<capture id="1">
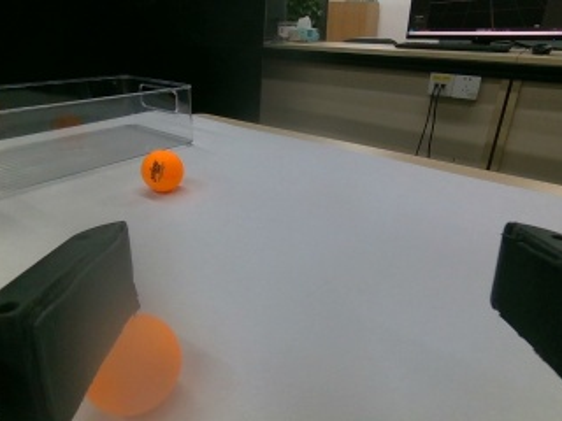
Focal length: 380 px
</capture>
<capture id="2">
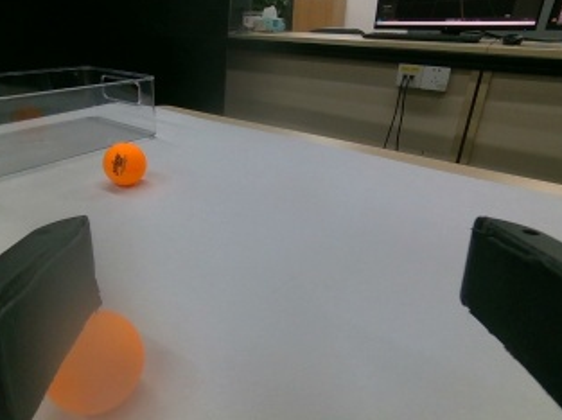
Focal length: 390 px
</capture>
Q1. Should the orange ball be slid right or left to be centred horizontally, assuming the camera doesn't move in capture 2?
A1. right

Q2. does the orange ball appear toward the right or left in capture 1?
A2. left

